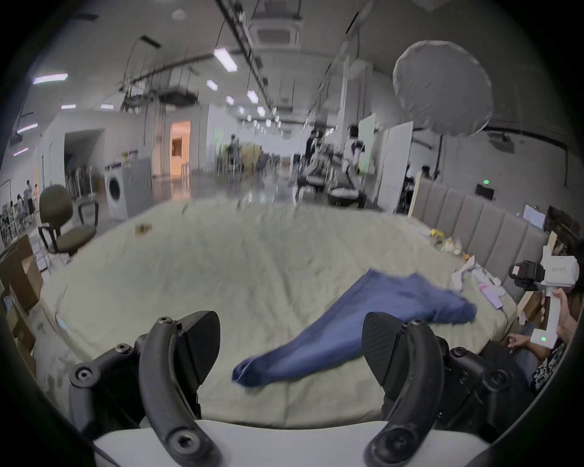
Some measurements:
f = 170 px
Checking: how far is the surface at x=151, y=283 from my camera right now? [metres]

I'd say 0.354 metres.

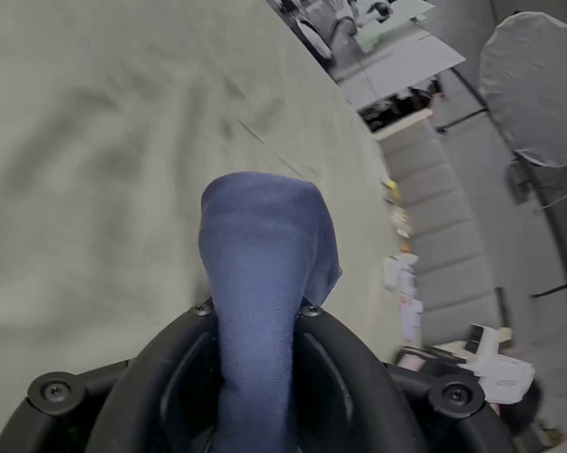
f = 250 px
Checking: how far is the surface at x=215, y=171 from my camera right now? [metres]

I'd say 0.249 metres.

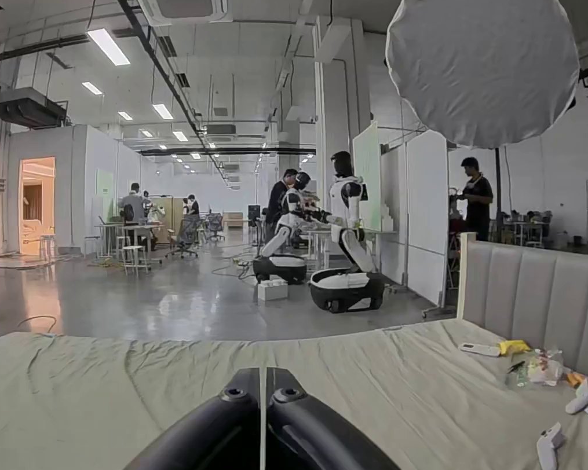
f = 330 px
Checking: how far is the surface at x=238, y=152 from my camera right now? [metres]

I'd say 7.728 metres.

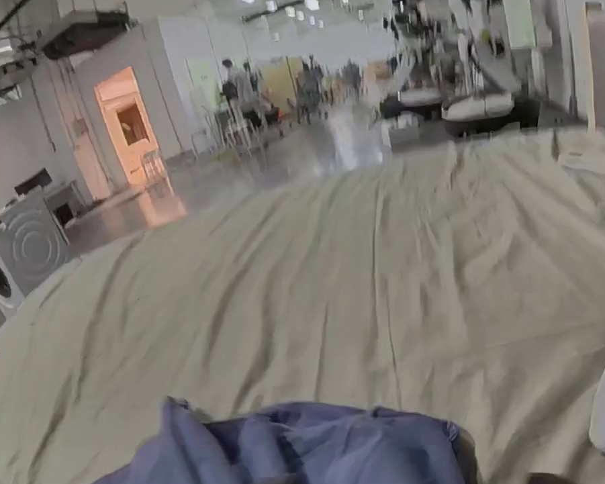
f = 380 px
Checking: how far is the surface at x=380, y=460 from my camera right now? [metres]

I'd say 0.214 metres.

